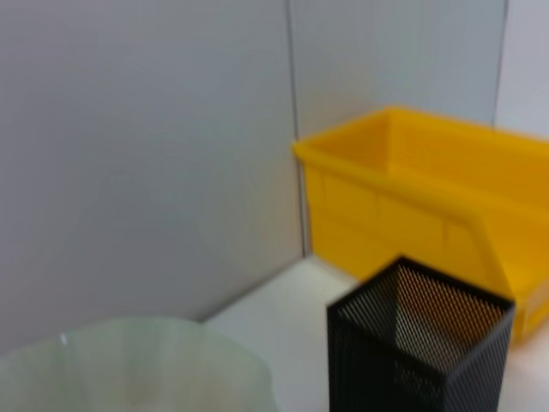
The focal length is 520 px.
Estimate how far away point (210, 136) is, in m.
0.399
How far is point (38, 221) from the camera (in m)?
0.327
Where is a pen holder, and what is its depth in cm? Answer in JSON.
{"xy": [420, 344], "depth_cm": 33.4}
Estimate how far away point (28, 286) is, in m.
0.336
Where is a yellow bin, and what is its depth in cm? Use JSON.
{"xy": [412, 190], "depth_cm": 38.0}
